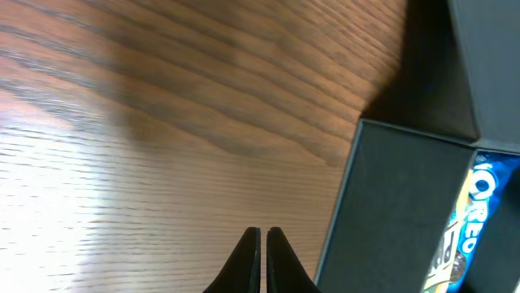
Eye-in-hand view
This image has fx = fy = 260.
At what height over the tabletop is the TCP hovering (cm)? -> 7
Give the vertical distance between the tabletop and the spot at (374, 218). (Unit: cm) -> 4
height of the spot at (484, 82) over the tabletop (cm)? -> 6
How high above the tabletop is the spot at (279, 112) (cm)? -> 0
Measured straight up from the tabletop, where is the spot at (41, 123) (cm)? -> 0
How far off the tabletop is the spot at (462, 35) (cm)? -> 5
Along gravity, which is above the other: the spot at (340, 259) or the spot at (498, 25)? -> spot at (498, 25)
